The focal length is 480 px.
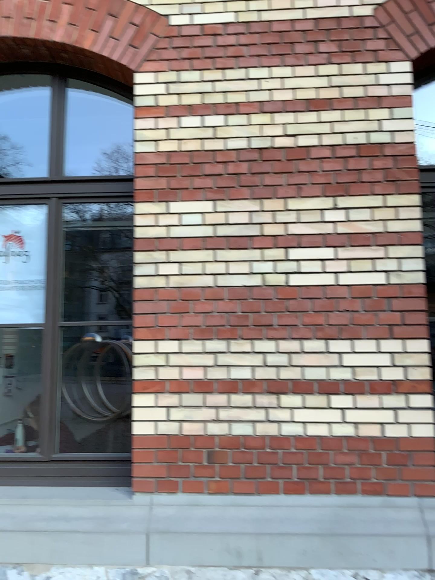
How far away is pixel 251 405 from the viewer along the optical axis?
2.54 meters

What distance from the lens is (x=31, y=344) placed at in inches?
114

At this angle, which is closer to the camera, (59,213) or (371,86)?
(371,86)

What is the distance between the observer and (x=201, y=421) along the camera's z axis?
2.54 m

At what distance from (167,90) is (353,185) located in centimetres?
119

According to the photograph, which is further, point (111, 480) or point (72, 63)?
point (72, 63)

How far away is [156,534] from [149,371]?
80 centimetres

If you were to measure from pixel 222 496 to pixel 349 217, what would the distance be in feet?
5.31

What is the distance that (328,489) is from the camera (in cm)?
246

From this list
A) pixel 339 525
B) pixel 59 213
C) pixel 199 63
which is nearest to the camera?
pixel 339 525

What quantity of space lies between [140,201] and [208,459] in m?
1.44

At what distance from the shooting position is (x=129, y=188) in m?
2.97

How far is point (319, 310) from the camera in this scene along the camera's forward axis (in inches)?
102

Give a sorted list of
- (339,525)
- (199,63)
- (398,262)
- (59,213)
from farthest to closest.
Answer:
(59,213), (199,63), (398,262), (339,525)

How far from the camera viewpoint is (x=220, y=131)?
107 inches

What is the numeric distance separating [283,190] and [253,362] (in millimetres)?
959

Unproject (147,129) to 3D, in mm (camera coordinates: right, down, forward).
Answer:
(-395, -881, 2738)

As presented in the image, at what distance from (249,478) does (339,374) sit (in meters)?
0.72

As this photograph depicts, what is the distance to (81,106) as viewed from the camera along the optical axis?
410cm

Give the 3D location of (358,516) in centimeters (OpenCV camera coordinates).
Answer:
(70, 115, 237)

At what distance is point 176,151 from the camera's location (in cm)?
272

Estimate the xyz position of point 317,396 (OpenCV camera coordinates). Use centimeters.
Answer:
(53, 59, 252)

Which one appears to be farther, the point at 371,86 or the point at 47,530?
the point at 371,86
